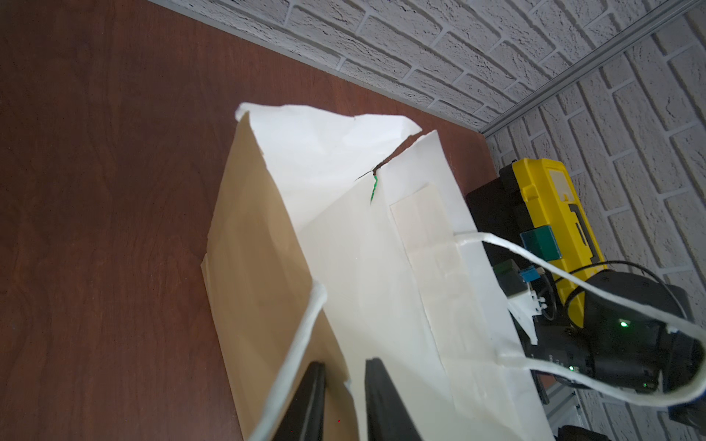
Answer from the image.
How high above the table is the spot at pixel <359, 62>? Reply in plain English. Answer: Its height is 0.017 m.
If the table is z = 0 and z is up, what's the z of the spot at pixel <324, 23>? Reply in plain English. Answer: It's 0.049 m up.
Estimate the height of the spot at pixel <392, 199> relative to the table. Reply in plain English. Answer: Its height is 0.194 m.
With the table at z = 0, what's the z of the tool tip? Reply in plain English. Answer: I'd estimate 0.260 m.
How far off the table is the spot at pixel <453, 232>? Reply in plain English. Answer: It's 0.233 m up.
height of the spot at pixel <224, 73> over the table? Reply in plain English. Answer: It's 0.000 m up.
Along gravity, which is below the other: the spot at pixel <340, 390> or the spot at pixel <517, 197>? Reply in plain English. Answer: The spot at pixel <517, 197> is lower.
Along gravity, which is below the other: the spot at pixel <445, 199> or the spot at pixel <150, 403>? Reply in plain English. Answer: The spot at pixel <150, 403> is lower.
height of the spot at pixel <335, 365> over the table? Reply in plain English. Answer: Its height is 0.263 m.
